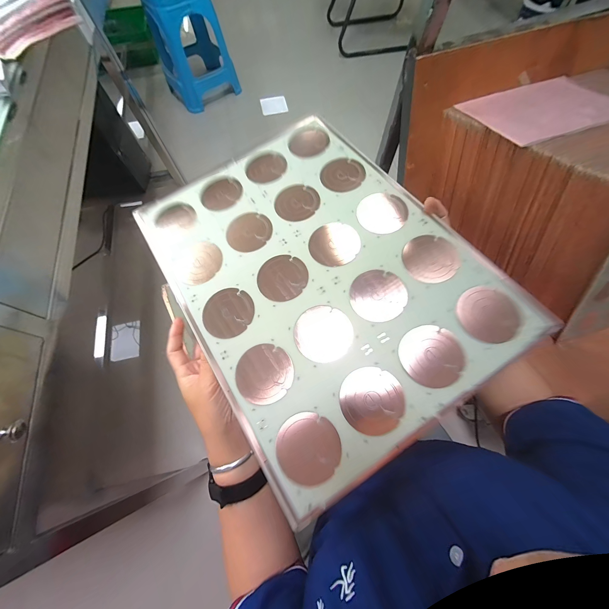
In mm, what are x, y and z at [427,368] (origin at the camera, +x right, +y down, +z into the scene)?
(128, 67, 270)

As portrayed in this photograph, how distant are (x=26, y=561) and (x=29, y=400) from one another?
0.592 ft

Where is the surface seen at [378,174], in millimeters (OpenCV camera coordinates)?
(103, -182, 365)

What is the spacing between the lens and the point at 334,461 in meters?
0.254

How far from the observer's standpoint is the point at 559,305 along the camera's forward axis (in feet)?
1.854

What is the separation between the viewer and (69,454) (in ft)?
2.271

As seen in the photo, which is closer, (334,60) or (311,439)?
(311,439)

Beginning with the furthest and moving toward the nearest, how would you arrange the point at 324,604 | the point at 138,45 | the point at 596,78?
the point at 138,45 > the point at 596,78 > the point at 324,604

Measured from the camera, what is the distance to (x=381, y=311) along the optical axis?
0.297m

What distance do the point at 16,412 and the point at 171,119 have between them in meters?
2.070

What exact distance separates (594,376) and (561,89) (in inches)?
24.77

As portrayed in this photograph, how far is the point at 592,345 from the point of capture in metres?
0.581

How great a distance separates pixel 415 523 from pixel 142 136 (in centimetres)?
146.6

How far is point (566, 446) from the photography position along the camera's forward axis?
0.847 feet

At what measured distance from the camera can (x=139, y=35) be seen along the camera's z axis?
4.903ft

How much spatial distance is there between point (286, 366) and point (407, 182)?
735 millimetres

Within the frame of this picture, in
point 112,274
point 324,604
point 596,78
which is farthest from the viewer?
point 112,274

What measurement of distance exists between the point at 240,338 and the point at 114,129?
108.9cm

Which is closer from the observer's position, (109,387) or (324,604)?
(324,604)

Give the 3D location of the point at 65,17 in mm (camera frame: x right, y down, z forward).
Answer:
(-461, -553, 501)

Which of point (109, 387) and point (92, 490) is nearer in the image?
point (92, 490)

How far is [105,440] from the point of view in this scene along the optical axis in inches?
30.76

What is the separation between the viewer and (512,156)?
526mm
